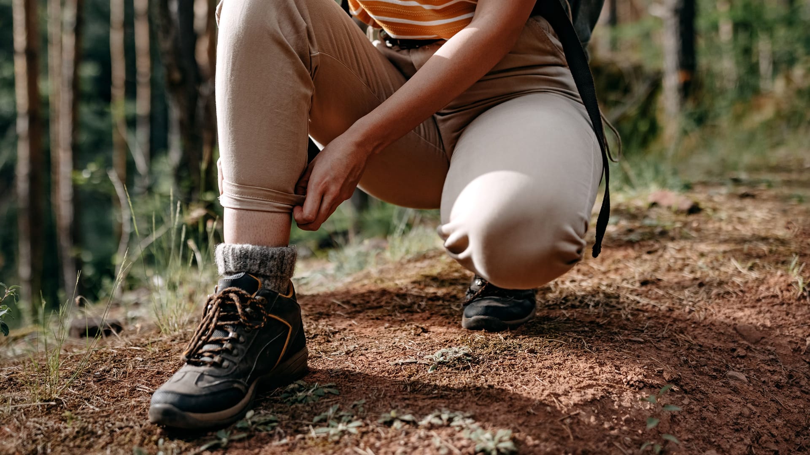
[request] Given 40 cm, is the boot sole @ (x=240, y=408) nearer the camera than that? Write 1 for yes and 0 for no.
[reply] 0
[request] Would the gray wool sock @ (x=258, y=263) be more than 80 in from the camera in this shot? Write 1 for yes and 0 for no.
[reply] 0
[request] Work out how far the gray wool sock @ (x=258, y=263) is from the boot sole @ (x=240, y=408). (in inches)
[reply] 6.7
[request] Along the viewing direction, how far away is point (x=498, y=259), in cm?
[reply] 78.4
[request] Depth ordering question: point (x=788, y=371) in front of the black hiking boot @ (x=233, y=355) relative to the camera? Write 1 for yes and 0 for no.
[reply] 0
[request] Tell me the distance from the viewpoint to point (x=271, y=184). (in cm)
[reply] 79.7
